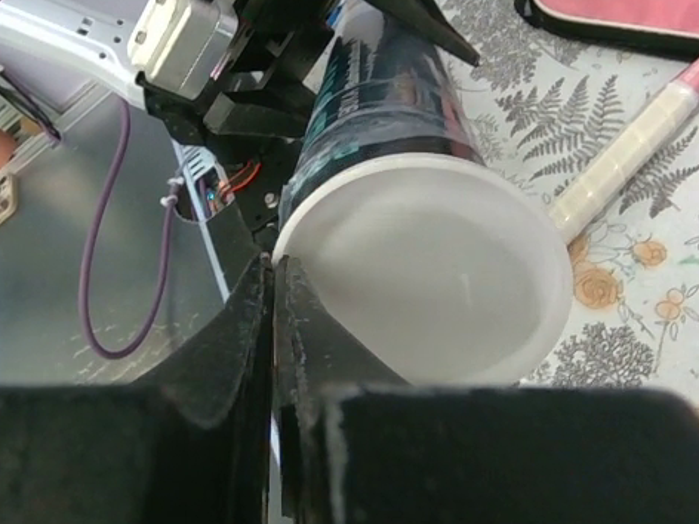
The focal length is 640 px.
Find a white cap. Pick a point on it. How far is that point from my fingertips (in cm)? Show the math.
Where the fingertips would meet: at (276, 265), depth: about 14.9 cm
White cap: at (424, 244), depth: about 13.7 cm
Forward = object depth - fingertip depth = 13.7 - 14.9 = -1.2 cm
Right of the fingertips: about 3.1 cm
Down from the fingertips: about -0.6 cm
Total distance = sqrt(forward^2 + right^2 + down^2) = sqrt((-1.2)^2 + 3.1^2 + (-0.6)^2) = 3.4 cm
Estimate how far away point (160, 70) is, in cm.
26.8
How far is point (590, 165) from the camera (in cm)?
43.1
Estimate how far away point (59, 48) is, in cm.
53.2
